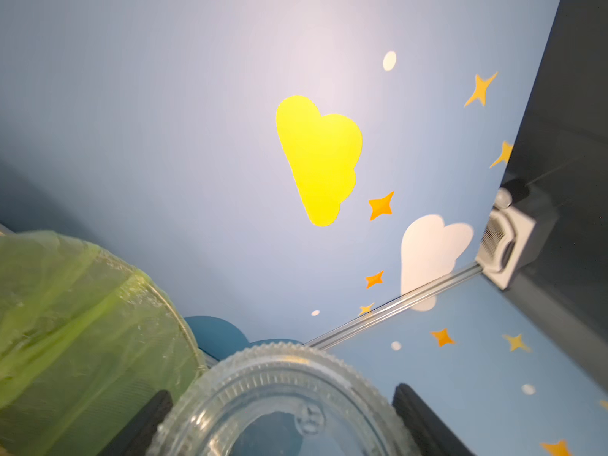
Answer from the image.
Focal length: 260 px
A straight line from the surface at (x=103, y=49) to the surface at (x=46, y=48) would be 5.2 centimeters long.
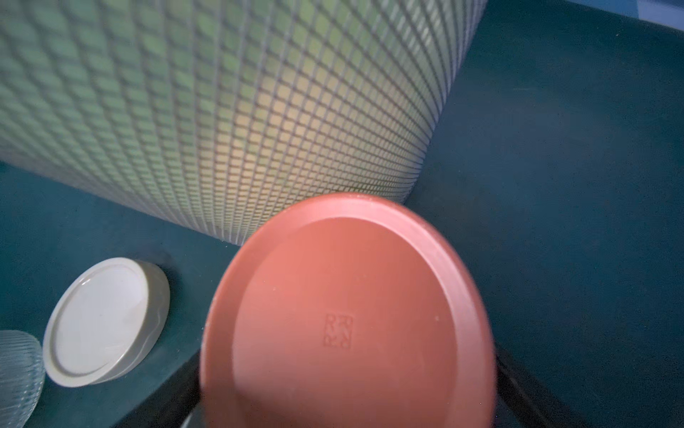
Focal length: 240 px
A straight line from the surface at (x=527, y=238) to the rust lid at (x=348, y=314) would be 17.0 centimeters long.
